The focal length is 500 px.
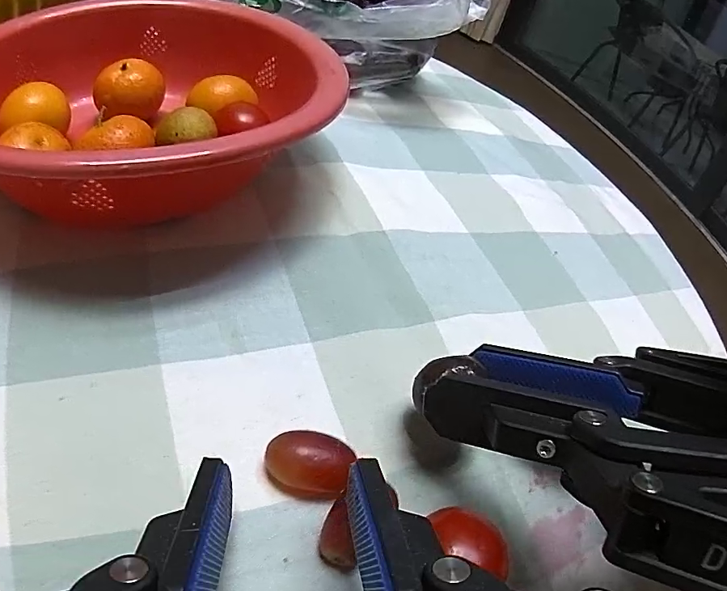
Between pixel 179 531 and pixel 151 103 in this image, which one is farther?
pixel 151 103

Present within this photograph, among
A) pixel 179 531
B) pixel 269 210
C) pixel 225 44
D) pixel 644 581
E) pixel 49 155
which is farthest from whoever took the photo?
pixel 225 44

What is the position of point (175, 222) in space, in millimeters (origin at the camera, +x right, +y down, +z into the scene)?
(-79, -32, 199)

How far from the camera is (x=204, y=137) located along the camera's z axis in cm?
19.5

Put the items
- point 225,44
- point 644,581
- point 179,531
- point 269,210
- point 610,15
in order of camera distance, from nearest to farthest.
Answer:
point 179,531 → point 644,581 → point 269,210 → point 225,44 → point 610,15

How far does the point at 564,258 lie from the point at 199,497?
0.799ft

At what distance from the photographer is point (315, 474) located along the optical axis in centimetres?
13.4

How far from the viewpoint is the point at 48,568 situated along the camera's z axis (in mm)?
99

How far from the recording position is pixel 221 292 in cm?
18.2

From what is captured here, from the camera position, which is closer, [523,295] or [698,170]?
[523,295]

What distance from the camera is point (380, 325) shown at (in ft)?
0.64

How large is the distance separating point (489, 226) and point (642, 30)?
2833mm

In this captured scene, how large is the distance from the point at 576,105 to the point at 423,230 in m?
2.62

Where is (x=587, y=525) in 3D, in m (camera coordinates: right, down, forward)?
(0.088, 0.083, 0.161)

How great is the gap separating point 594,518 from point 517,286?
11.7 cm

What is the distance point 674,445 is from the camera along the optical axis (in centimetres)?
9.1

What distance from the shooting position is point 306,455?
13.5 cm

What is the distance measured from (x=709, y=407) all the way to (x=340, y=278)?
0.15 m

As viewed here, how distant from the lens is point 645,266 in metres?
0.31

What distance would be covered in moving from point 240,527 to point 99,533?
4.1 cm

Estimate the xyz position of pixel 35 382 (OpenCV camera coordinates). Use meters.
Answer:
(-0.105, 0.026, 0.133)

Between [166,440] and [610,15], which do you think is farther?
[610,15]

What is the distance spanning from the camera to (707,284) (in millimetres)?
1573
